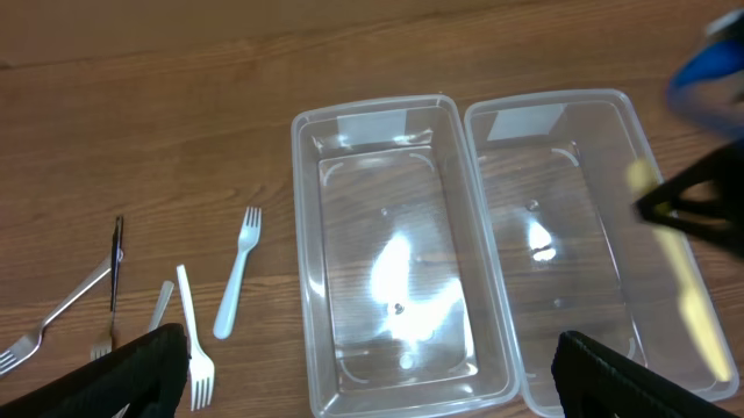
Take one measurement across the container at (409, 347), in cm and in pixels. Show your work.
Physical span ≈ 18.4 cm
Edges: (300, 267), (487, 250)
Span in the image = √((487 − 300)² + (267 − 250)²) = 188 px
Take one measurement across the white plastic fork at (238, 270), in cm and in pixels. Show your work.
Physical span ≈ 16.3 cm
Edges: (219, 338), (257, 208)
Span in the image = √((257 − 219)² + (338 − 208)²) = 135 px
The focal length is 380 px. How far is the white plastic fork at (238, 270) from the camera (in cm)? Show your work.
Depth = focal length × physical span ÷ span in the image = 380 × 16.3 ÷ 135 = 45.9 cm
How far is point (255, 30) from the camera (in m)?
0.577
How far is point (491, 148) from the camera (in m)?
0.498
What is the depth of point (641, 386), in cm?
6.6
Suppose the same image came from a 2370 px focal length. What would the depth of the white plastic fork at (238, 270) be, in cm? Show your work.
Depth = focal length × physical span ÷ span in the image = 2370 × 16.3 ÷ 135 = 286.2 cm
